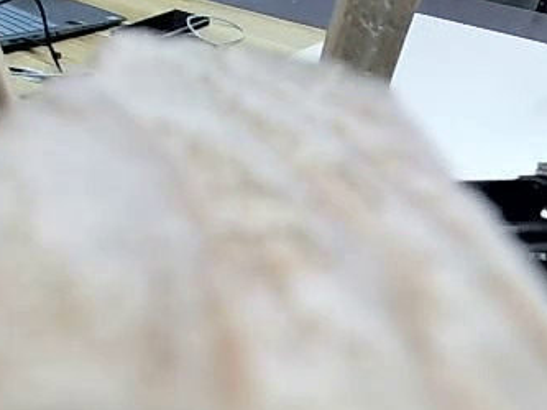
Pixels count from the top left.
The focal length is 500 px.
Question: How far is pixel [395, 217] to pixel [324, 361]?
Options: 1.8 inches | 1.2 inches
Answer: 1.2 inches

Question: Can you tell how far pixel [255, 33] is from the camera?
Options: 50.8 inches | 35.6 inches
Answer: 35.6 inches

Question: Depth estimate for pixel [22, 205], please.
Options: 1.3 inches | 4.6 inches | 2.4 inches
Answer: 2.4 inches

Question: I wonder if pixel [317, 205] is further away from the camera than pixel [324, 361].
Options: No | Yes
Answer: Yes

